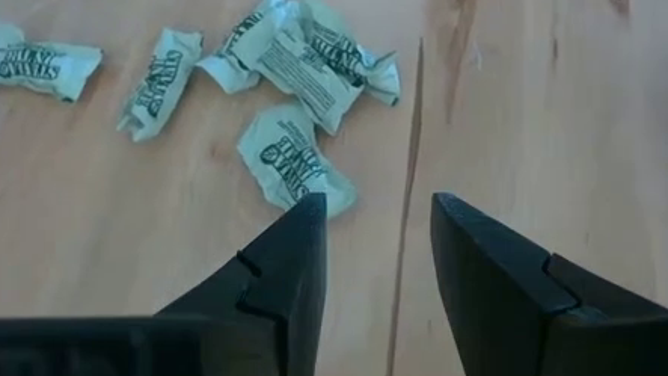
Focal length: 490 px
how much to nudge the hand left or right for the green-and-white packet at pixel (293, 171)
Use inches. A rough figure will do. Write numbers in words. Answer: Left by one inch
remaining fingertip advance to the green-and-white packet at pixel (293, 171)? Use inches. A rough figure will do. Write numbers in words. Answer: Three inches
